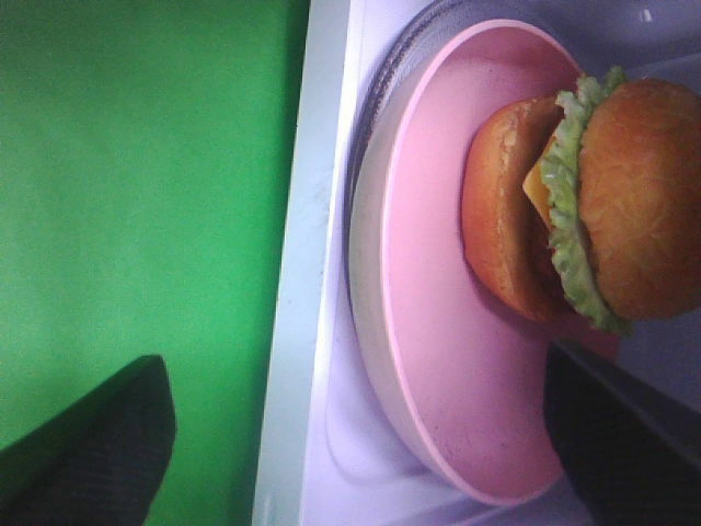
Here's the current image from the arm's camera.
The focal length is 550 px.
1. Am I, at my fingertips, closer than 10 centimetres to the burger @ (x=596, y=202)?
no
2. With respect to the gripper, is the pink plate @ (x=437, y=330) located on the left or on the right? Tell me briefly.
In the photo, the pink plate @ (x=437, y=330) is found to the right of the gripper.
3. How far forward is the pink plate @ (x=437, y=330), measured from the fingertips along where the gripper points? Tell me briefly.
To be level with the pink plate @ (x=437, y=330), the gripper must still advance 11.1 centimetres.
